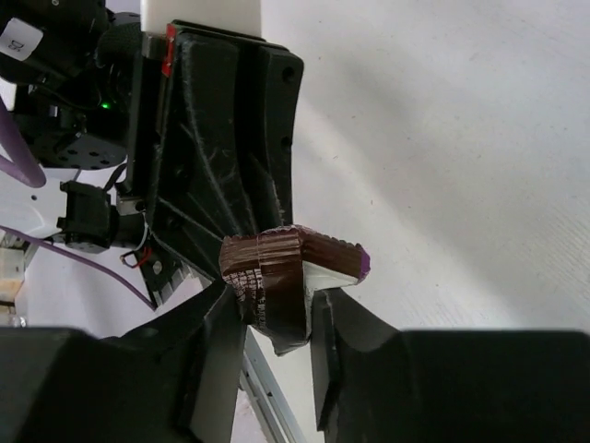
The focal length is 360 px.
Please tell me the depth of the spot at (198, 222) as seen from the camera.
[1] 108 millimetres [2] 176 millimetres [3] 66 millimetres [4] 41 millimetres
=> 2
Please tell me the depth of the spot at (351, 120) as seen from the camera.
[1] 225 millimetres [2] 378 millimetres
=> 2
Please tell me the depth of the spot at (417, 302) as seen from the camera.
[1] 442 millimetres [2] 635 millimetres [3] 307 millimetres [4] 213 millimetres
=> 3
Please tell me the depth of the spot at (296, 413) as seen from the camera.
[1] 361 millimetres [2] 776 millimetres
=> 1
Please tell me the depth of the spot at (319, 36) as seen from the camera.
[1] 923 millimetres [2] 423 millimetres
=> 2
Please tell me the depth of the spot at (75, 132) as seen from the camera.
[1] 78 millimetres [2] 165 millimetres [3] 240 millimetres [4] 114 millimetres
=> 3
